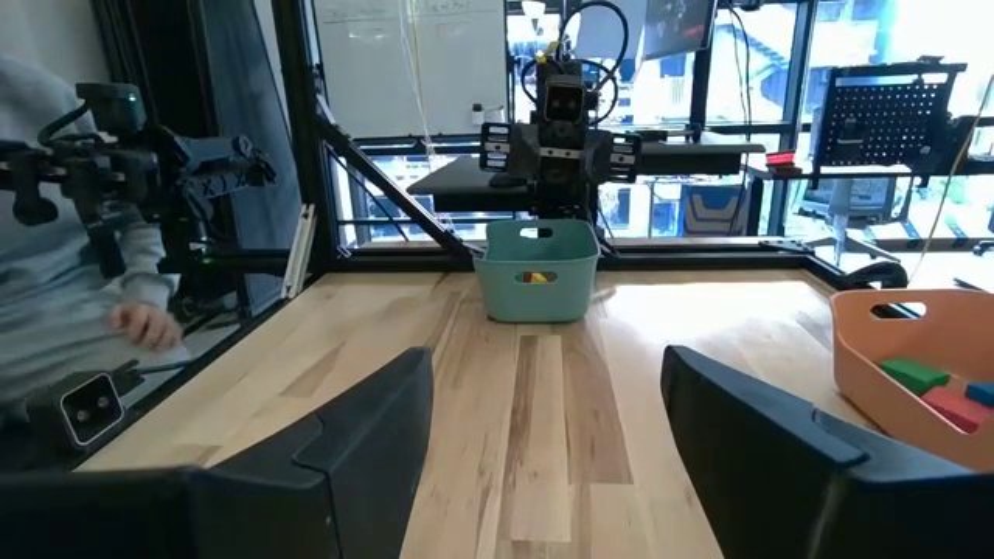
offset fingertips→the green block, gripper frame, all three axes
31.8 cm to the right, 15.6 cm down and 25.5 cm forward in the hand's frame.
